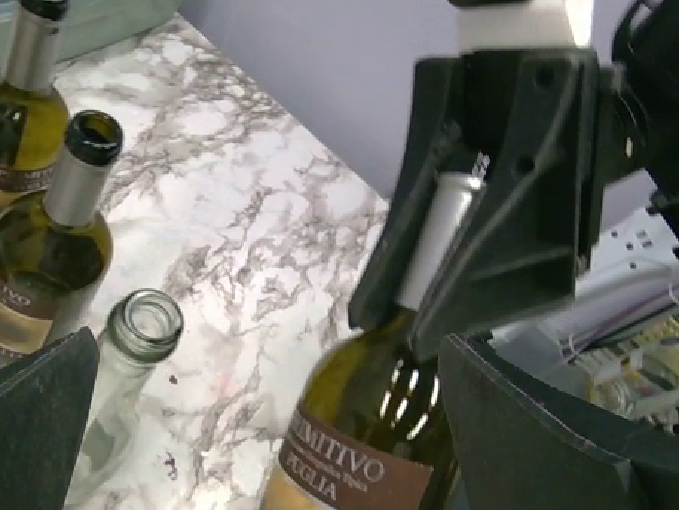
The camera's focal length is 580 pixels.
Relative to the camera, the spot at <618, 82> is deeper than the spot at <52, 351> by 0.106 m.
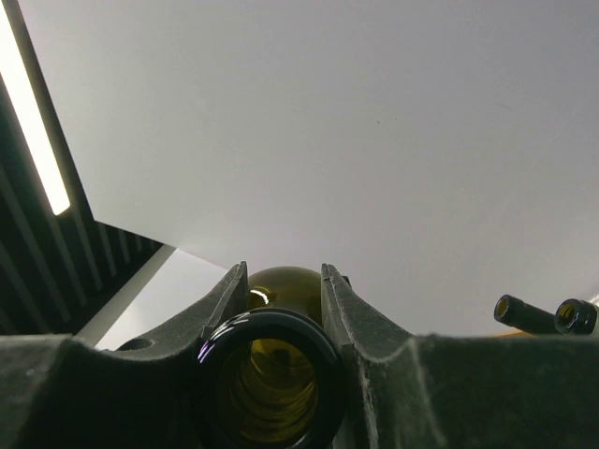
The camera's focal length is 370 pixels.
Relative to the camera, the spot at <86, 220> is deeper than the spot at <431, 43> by 1.984 m.
